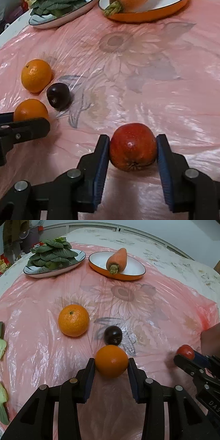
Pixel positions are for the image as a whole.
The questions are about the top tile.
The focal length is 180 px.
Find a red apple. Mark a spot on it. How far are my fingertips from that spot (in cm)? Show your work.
Where the fingertips would meet: at (134, 142), depth ≈ 12.9 cm
Red apple: at (133, 147), depth ≈ 10.0 cm
Ahead = object depth − fingertip depth = 10.0 − 12.9 = -2.9 cm
Right of the fingertips ≈ -0.1 cm
Down from the fingertips ≈ -0.5 cm
Total distance = √(ahead² + right² + down²) = √((-2.9)² + (-0.1)² + (-0.5)²) = 2.9 cm
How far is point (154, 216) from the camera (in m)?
0.11
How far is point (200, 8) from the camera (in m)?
0.25
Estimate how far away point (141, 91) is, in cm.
17.7
